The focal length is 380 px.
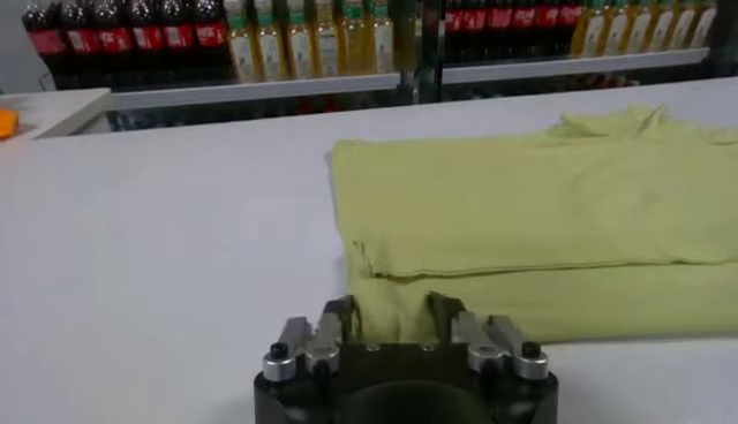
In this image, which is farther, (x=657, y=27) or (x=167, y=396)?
(x=657, y=27)

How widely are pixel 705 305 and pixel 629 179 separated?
0.166 meters

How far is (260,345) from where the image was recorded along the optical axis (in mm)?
218

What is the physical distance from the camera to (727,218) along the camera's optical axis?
30.8 centimetres

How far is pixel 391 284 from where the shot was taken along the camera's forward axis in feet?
0.824

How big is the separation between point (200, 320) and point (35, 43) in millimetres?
1006

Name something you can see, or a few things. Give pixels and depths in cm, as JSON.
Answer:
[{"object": "hem", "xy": [392, 312], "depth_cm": 25.1}]

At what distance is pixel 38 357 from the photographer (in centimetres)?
21.3

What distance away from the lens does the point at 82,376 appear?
20.3cm

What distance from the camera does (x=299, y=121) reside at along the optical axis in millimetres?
521

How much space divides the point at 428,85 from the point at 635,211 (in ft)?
2.436

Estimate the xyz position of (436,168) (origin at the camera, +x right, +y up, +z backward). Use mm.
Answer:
(68, 50, -387)

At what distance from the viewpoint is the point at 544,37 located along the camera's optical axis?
42.54 inches

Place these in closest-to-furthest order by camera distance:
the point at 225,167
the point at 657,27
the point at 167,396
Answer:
the point at 167,396 < the point at 225,167 < the point at 657,27

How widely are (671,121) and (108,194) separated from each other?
0.664 metres

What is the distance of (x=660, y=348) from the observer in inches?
8.24

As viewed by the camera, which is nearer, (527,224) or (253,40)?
(527,224)

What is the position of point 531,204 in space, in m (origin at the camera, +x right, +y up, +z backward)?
(0.141, 0.012, -0.331)
